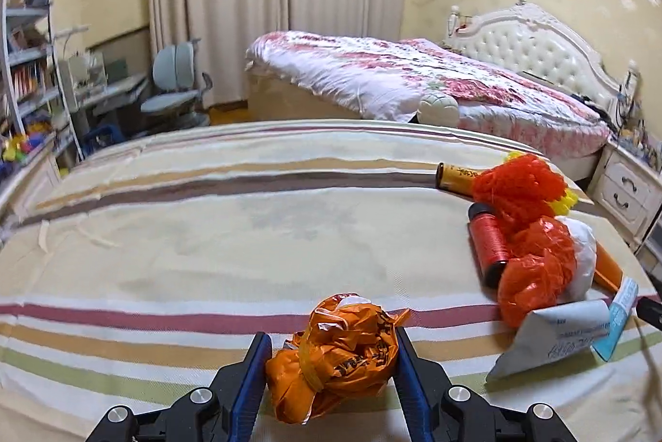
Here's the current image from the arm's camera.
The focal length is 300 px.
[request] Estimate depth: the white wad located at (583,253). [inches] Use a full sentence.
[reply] The white wad located at (583,253) has a depth from the camera of 5.5in.
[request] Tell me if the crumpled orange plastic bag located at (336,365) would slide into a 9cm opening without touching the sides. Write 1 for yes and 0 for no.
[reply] 1
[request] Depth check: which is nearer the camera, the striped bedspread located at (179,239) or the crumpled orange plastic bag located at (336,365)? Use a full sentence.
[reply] The nearer to the camera, of the striped bedspread located at (179,239) and the crumpled orange plastic bag located at (336,365), is the crumpled orange plastic bag.
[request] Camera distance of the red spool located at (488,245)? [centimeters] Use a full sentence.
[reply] The distance between the lens and the red spool located at (488,245) is 16.7cm.
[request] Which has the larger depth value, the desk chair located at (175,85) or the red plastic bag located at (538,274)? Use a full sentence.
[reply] Seen from the camera, of the desk chair located at (175,85) and the red plastic bag located at (538,274) the further one is the desk chair.
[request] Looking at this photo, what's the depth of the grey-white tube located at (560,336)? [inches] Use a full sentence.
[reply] In camera coordinates, the grey-white tube located at (560,336) has a depth of 4.2in.
